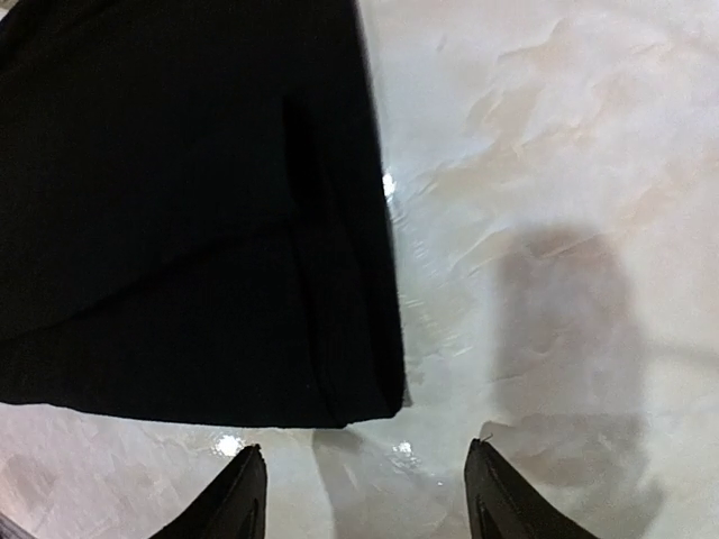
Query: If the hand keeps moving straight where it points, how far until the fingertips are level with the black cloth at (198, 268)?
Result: Roughly 51 mm ahead of the tips.
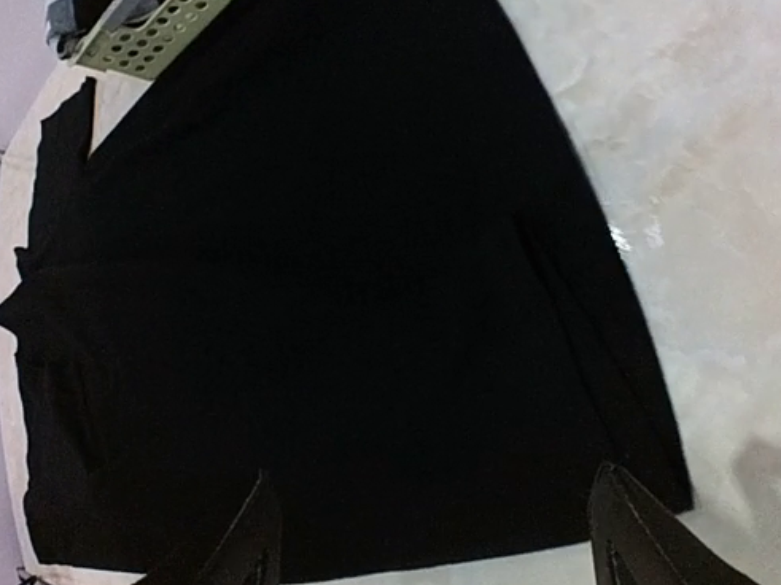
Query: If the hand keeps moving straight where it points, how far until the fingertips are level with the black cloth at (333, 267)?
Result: Roughly 168 mm ahead of the tips.
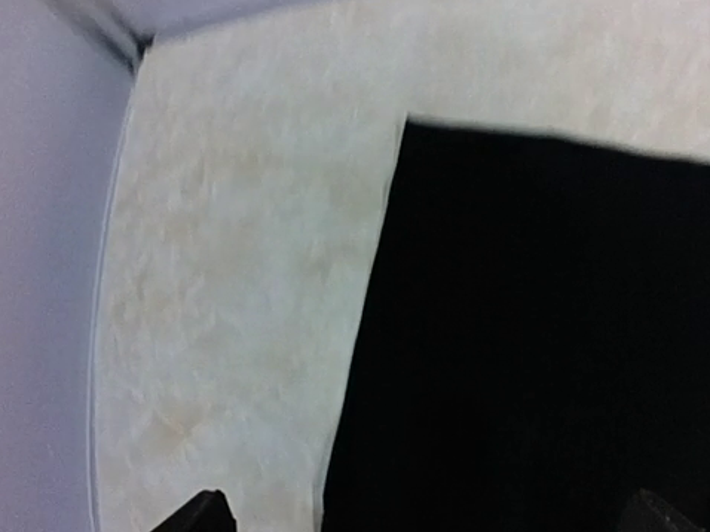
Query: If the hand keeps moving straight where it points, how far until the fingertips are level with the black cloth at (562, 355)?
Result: Roughly 135 mm ahead of the tips.
